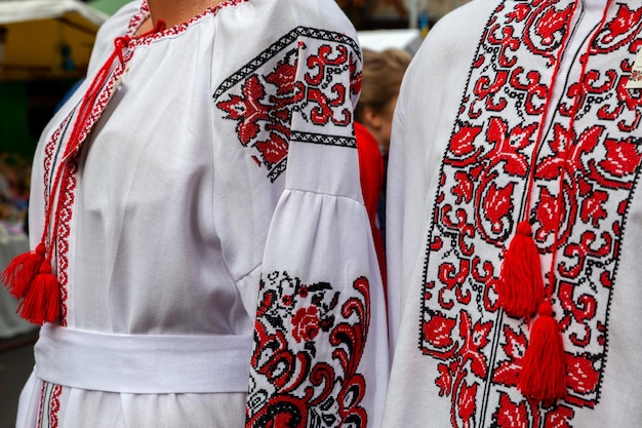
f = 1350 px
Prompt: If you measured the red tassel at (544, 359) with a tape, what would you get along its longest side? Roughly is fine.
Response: 0.1 m

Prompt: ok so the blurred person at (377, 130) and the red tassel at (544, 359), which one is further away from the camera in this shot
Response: the blurred person

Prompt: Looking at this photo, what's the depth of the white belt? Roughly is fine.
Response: 1.6 m

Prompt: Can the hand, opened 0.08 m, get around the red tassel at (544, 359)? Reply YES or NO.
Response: YES

